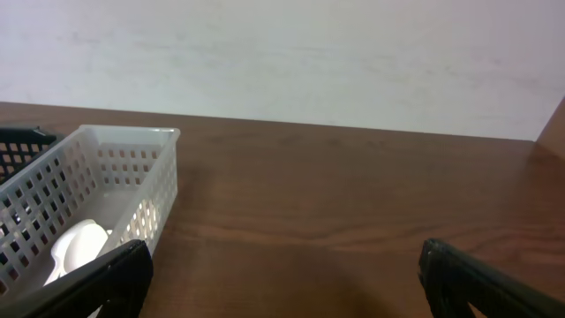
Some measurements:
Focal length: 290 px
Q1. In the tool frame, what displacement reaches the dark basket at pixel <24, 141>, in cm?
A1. Move the gripper 29.8 centimeters to the left, 4.9 centimeters down and 23.3 centimeters forward.

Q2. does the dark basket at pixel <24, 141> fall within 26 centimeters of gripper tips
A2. no

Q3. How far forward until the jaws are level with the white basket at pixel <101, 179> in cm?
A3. Estimated 25.4 centimeters.

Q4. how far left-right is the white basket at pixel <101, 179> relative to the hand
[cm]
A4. 23.6 centimeters to the left or so.

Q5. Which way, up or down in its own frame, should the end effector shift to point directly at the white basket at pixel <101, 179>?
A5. It's down in the gripper's frame.

